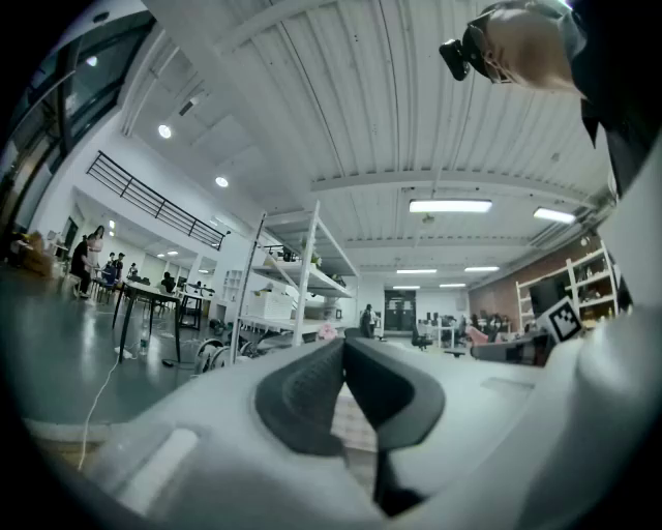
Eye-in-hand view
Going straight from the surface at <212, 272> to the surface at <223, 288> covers 1.02 m.
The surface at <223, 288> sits 4.87 m from the camera.
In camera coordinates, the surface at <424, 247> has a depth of 3.80 m.
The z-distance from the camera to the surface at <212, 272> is 5.16 m.
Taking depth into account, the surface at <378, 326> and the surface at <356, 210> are 3.67 m apart.
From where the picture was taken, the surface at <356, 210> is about 2.78 m away.
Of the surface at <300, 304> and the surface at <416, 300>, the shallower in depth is the surface at <300, 304>.
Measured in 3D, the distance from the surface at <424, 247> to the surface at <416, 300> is 1.79 m.
